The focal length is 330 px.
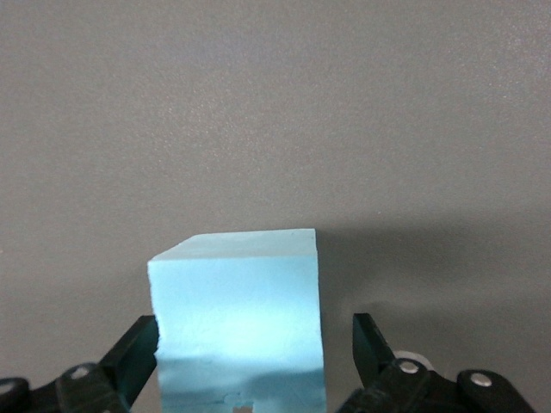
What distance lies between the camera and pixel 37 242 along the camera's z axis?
18.1cm

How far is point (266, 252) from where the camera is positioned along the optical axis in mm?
123

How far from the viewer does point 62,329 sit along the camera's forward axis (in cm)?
18.4

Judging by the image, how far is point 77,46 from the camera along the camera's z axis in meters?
0.171

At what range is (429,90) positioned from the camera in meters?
0.161

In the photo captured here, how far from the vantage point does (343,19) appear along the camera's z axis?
0.527 ft

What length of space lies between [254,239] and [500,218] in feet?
0.398

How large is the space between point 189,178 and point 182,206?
0.050ft

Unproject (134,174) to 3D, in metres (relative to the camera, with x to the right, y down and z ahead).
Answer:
(-0.075, -0.019, 0.174)

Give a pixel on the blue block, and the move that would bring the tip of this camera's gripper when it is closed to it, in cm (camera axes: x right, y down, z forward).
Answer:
[237,323], offset (-0.4, -2.2, -4.6)

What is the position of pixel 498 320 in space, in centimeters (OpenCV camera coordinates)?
(11.2, 5.6, 16.7)

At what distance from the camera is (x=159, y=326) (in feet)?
0.398

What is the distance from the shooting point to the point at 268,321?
0.387 feet

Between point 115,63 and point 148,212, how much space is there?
79 millimetres

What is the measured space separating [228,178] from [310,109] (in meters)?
0.054
